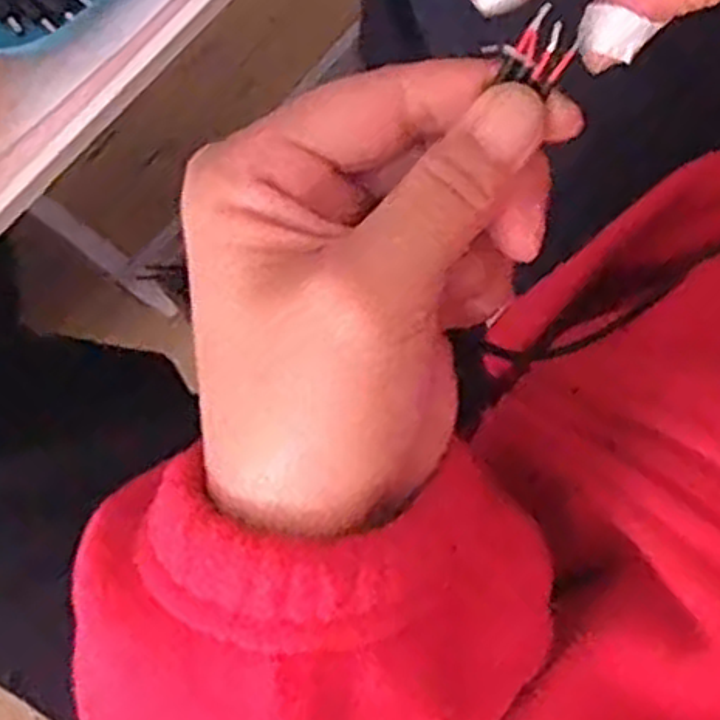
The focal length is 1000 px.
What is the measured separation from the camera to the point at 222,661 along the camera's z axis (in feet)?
0.710

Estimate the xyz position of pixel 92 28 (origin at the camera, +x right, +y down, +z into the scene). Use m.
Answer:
(-0.114, -0.142, 0.424)

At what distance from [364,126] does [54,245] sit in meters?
0.668

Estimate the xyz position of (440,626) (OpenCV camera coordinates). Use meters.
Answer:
(0.018, 0.056, 0.226)

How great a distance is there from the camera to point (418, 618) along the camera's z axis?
22.2 centimetres

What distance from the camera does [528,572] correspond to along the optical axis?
0.248 meters

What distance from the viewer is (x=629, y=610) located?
238mm

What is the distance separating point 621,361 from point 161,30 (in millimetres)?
258

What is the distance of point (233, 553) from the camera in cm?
21.4

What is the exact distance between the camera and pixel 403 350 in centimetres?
20.4

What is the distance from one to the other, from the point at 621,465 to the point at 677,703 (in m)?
0.070

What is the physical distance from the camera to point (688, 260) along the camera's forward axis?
0.404 m

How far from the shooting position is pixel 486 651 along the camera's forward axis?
0.763 feet

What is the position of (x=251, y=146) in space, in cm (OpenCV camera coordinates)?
(-2.3, -4.6, 21.3)

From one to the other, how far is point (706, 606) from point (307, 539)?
8.7 cm

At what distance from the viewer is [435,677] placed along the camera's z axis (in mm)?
224

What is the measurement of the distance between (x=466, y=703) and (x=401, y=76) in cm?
13.8
